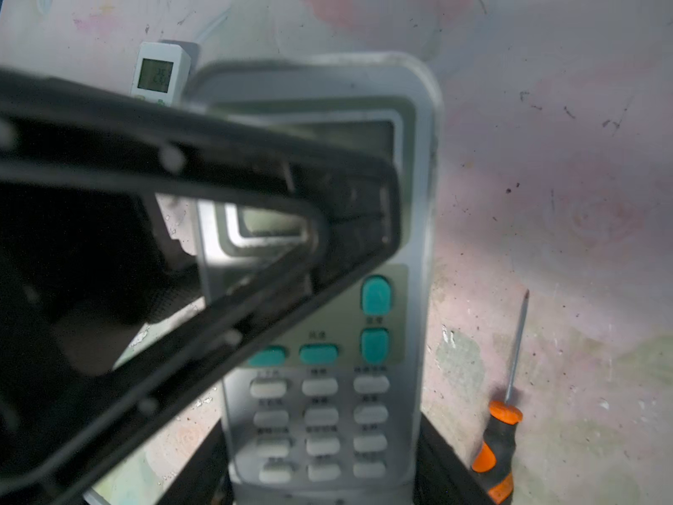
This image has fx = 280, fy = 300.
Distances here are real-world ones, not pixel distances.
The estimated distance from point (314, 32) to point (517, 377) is 303 millimetres.
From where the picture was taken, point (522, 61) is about 219 millimetres away.
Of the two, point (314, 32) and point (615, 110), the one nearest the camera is point (615, 110).
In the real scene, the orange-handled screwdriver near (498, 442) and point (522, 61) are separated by 251 millimetres, point to point.
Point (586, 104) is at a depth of 209 millimetres.
